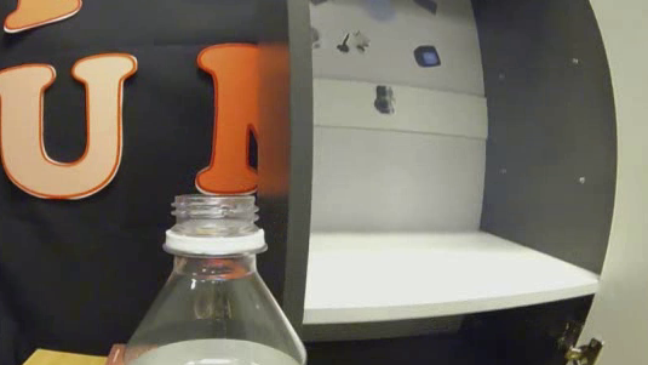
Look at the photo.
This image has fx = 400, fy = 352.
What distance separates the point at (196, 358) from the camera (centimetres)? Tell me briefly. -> 9.5cm, roughly.
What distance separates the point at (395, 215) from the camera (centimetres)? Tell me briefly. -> 58.7cm, roughly.
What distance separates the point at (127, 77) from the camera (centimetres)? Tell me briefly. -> 64.5cm, roughly.
